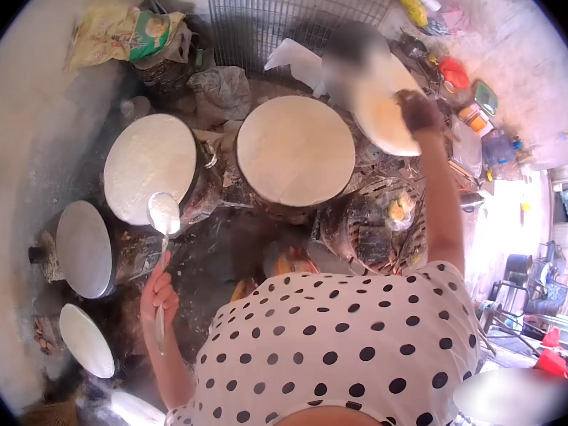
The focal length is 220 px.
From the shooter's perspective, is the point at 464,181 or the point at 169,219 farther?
the point at 464,181

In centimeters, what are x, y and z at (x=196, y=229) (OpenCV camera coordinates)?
(-64.4, 11.7, 151.0)

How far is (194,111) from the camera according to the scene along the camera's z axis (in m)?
1.46

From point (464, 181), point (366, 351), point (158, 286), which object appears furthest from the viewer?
point (464, 181)

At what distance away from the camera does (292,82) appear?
1508 millimetres

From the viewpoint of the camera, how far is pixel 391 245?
0.76 metres

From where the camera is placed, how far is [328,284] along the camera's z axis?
34.5 cm

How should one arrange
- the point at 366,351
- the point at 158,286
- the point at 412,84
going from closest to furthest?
1. the point at 366,351
2. the point at 158,286
3. the point at 412,84

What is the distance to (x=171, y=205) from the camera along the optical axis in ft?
1.48

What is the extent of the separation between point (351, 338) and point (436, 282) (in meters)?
0.15

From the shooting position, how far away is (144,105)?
115.2cm

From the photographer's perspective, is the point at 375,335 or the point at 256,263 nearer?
the point at 375,335

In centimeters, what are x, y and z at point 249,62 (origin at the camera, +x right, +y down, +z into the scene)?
(-26.7, -118.0, 139.4)

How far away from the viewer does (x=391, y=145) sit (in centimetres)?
68.9

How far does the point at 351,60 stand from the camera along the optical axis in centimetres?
66.6

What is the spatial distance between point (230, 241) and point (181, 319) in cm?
76.5

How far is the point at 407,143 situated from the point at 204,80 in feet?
4.50

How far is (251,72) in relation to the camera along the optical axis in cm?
146.5

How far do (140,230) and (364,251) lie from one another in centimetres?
97.4

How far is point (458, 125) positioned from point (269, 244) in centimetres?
148.9

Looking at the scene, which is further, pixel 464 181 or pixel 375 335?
pixel 464 181

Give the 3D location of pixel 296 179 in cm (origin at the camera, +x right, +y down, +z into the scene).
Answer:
(4.0, -10.3, 65.8)

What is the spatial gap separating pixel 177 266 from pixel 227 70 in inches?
57.66
